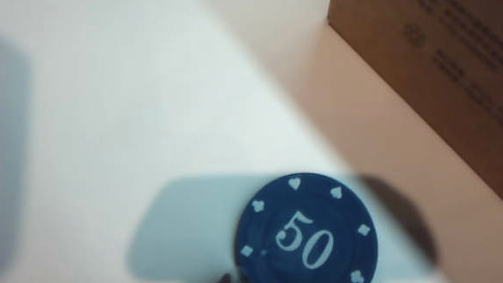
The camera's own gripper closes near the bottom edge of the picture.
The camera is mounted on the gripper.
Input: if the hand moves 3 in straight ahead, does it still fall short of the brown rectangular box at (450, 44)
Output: no
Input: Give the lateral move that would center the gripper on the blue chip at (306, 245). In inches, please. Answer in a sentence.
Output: The left-right offset of the blue chip at (306, 245) with respect to the end effector is 0.7 in right.
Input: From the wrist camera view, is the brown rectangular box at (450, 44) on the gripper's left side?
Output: no
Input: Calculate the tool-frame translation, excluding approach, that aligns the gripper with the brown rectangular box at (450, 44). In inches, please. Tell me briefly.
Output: Move 2.0 in right and 1.9 in up.
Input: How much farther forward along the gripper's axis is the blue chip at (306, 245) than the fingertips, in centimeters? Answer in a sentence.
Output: Counting only the direction the gripper points, the blue chip at (306, 245) is ahead of the jaw tips by 1.2 cm.
